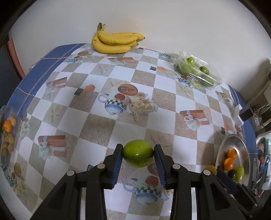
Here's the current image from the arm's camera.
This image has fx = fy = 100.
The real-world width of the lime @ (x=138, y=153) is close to 3.4 centimetres.
